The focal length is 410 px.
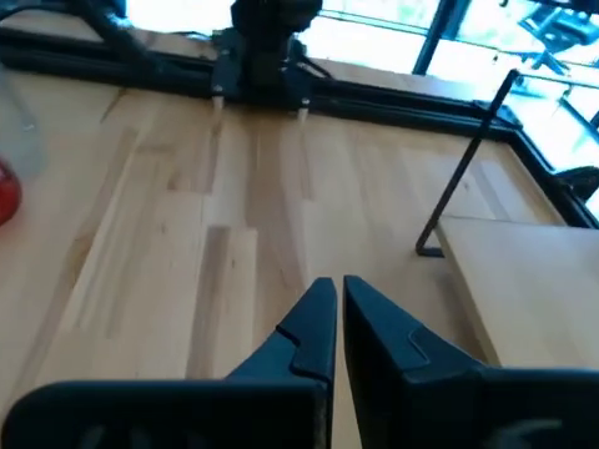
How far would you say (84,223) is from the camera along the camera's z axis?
0.337 metres

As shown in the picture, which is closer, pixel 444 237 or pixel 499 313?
pixel 499 313

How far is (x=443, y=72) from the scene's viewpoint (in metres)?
3.025

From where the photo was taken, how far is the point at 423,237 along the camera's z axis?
1.241 ft

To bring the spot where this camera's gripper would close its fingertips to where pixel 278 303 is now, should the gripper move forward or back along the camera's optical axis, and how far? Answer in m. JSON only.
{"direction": "forward", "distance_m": 0.211}

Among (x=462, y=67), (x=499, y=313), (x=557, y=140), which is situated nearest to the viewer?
(x=499, y=313)

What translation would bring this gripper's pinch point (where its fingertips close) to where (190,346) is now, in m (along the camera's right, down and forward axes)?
(-0.086, 0.066, 0.171)

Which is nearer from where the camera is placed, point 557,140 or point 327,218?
point 327,218

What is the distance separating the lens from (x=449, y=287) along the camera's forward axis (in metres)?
0.366

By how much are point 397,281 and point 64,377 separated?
26.2cm

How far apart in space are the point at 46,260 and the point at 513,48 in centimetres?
376.9

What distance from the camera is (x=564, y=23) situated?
2.865 m

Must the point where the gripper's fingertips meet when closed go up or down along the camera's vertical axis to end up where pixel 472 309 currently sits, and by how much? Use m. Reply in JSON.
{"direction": "down", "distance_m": 0.045}

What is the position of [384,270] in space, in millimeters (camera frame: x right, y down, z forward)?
(77, 41, 366)

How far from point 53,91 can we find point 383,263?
1.367 feet

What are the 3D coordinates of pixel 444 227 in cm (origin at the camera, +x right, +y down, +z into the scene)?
(12.7, 0.3, 35.3)

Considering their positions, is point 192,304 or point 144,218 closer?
point 192,304

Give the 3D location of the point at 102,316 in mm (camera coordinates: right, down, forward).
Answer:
(-138, 65, 284)

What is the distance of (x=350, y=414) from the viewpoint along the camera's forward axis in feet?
0.880

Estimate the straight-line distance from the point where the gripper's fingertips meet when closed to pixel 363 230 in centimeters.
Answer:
29.5

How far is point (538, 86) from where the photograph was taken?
3.267 meters

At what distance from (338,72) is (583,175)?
14.26 inches

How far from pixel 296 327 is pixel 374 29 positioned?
12.012 feet

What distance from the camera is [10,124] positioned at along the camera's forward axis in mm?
336

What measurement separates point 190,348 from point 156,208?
0.142 meters

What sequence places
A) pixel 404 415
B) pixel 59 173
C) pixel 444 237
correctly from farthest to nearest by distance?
pixel 59 173 > pixel 444 237 > pixel 404 415

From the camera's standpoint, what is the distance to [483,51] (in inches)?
135.53
